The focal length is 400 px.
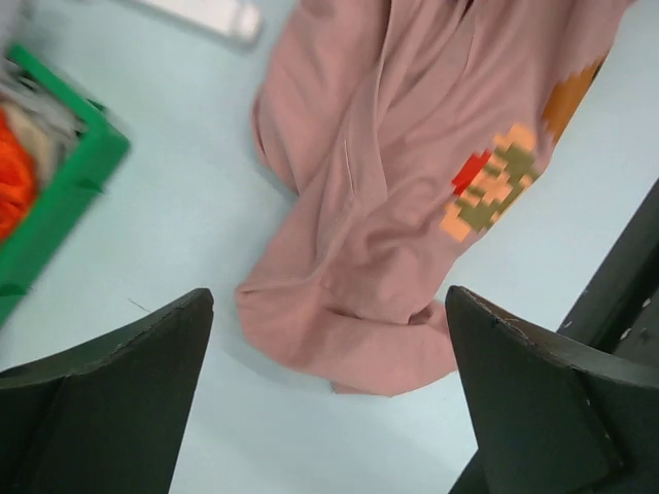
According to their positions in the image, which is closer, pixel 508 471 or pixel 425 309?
pixel 508 471

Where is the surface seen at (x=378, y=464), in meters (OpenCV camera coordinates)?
(0.038, 0.181, 0.337)

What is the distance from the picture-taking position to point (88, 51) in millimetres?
369

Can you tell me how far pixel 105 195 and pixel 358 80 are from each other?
25.7 cm

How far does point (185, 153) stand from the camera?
0.357 metres

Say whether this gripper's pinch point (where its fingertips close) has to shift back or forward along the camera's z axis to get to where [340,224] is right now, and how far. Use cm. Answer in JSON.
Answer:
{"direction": "forward", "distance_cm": 11.4}

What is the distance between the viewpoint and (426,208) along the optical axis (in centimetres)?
30.0

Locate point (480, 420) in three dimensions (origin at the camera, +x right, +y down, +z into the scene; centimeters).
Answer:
(4.3, 5.0, 11.7)

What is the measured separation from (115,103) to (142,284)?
16.8 cm

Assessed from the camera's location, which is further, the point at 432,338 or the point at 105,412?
the point at 432,338

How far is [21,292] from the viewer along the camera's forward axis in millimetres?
367

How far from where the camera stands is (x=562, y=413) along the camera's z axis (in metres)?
0.075

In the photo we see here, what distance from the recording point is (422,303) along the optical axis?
0.999 feet

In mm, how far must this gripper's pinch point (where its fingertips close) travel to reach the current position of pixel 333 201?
129

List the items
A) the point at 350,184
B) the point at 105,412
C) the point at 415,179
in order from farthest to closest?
the point at 415,179
the point at 350,184
the point at 105,412

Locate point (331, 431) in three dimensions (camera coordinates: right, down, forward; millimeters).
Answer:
(-2, 155, 342)

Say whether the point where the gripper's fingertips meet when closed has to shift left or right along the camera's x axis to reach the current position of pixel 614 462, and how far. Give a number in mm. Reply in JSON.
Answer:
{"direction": "right", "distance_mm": 47}

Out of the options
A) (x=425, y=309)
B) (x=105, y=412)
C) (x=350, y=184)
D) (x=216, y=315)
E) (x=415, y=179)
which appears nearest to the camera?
(x=105, y=412)

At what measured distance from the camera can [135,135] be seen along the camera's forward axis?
0.363m

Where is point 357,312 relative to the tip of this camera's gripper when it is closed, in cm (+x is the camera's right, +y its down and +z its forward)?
(2.1, 3.1, 16.4)

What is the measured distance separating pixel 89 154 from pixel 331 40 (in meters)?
0.203

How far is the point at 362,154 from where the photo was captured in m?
0.259

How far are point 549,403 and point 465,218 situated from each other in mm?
228

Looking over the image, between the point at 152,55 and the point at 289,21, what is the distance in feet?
0.503

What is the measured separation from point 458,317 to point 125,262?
32.8 centimetres

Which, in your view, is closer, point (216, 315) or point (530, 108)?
point (530, 108)

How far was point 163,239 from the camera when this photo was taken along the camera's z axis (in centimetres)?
36.1
